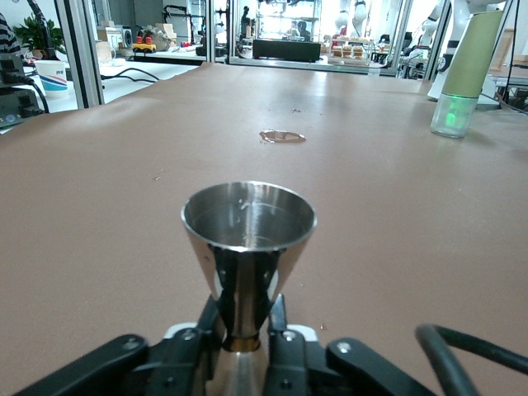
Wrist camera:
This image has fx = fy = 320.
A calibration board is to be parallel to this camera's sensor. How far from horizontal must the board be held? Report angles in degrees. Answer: 63
